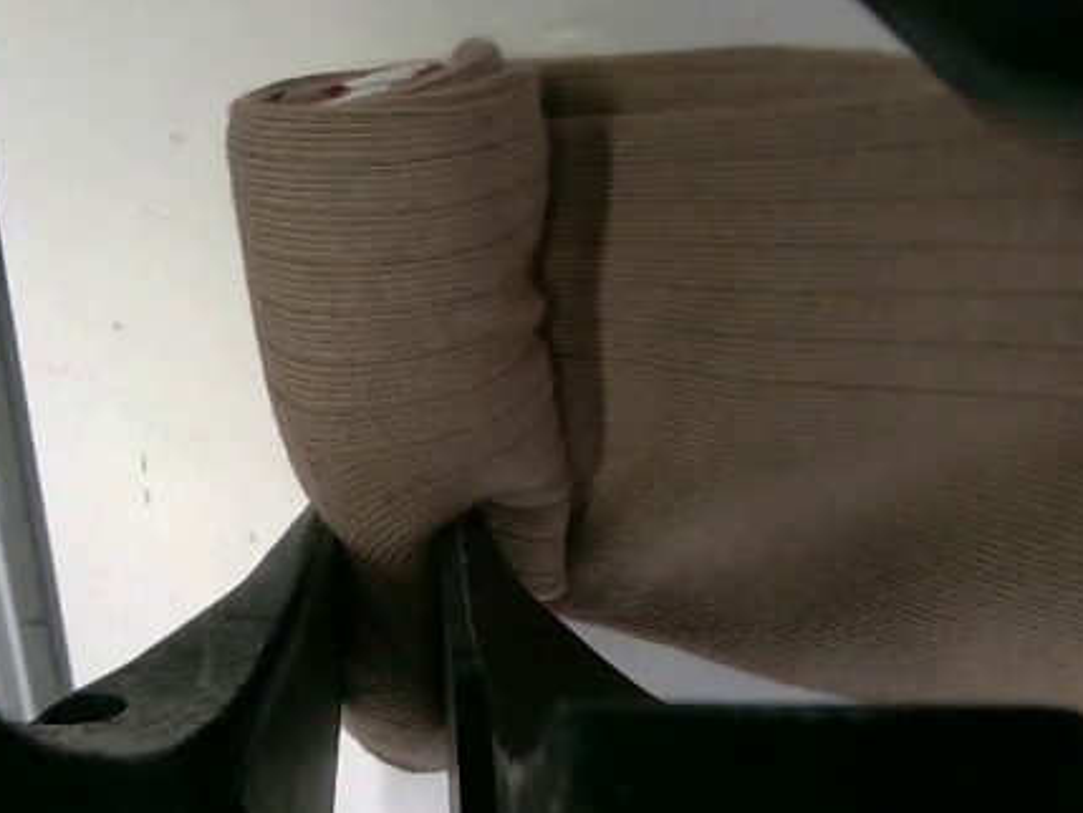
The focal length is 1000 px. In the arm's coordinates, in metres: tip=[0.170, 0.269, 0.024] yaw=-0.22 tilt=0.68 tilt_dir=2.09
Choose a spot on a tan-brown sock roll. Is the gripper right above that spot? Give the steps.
Tan-brown sock roll: pixel (879, 387)
Where the gripper would land: (455, 469)
Offset right in the picture ~ 0.062 m
Offset up in the picture ~ 0.033 m
Picture right, in the arm's axes = (cos(yaw), sin(yaw)) = (cos(-0.22), sin(-0.22)) = (0.976, -0.218)
Picture up, in the arm's axes = (-sin(yaw), cos(yaw)) = (0.218, 0.976)
Move = offset right * picture right + offset up * picture up = 0.062 * (0.976, -0.218) + 0.033 * (0.218, 0.976) = (0.068, 0.019) m
Goal = tip + move = (0.170, 0.269) + (0.068, 0.019) = (0.238, 0.288) m
Distance to move = sqrt(0.068**2 + 0.019**2) = 0.071 m
Lined up (within 0.02 m)? 0.071 >= 0.02, so no
